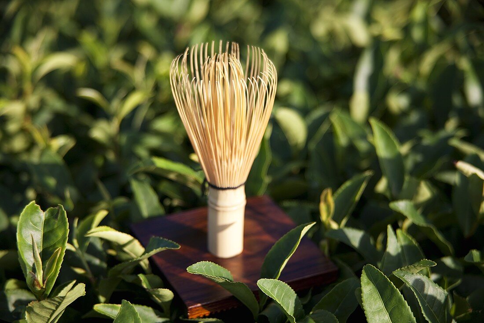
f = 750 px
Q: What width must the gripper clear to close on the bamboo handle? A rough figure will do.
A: 0.02 meters
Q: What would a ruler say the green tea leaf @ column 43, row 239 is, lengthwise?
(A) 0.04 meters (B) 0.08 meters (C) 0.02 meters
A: (A) 0.04 meters
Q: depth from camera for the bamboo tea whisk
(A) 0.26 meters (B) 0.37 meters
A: (B) 0.37 meters
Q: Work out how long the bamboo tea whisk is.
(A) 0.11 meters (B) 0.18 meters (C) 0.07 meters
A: (A) 0.11 meters
